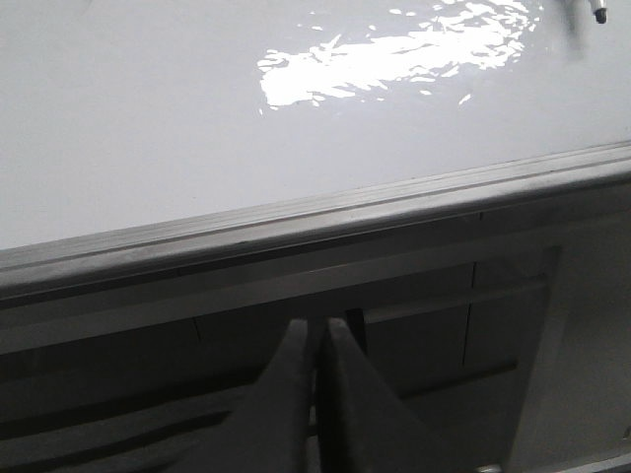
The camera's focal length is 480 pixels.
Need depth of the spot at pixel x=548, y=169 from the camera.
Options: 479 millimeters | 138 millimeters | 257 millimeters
257 millimeters
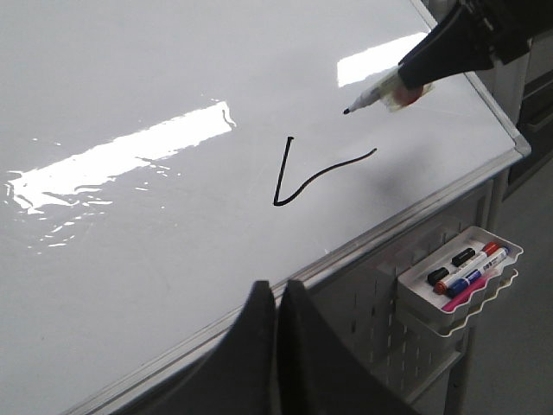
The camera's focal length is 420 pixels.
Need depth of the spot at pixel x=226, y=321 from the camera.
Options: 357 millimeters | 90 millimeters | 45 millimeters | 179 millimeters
357 millimeters
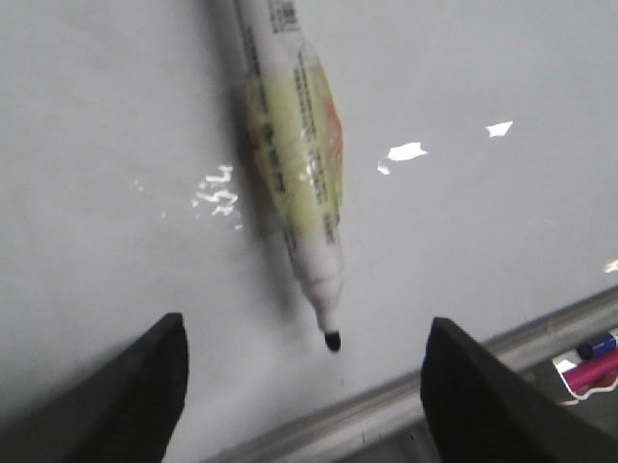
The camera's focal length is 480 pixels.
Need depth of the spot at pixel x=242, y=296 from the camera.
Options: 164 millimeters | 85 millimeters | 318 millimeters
164 millimeters
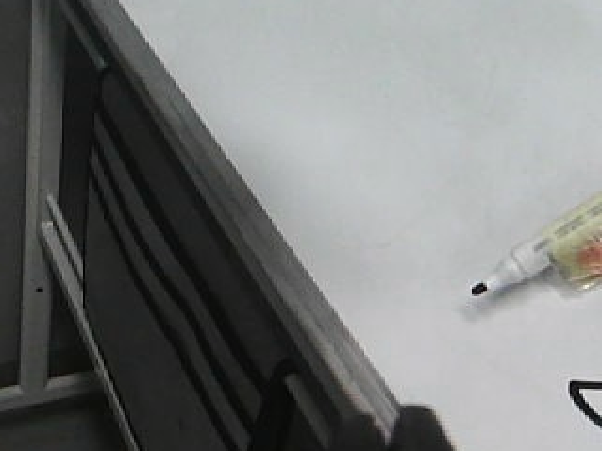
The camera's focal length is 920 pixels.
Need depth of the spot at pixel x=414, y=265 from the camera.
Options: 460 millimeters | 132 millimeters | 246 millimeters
460 millimeters
